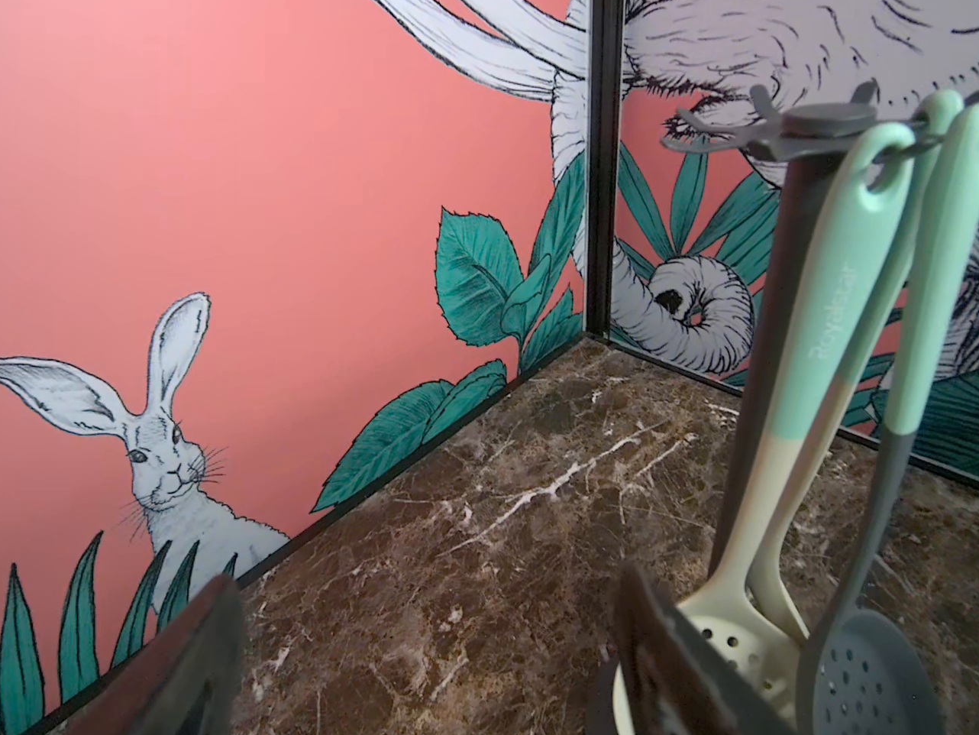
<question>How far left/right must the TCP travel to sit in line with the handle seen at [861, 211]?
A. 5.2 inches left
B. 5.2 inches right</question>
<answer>B</answer>
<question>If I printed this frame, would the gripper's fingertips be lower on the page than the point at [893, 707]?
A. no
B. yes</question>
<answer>A</answer>
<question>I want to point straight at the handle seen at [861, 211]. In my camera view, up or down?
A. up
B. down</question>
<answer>A</answer>
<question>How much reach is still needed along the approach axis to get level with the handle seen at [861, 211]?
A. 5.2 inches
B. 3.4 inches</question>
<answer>B</answer>
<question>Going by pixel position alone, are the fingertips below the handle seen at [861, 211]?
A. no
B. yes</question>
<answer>B</answer>
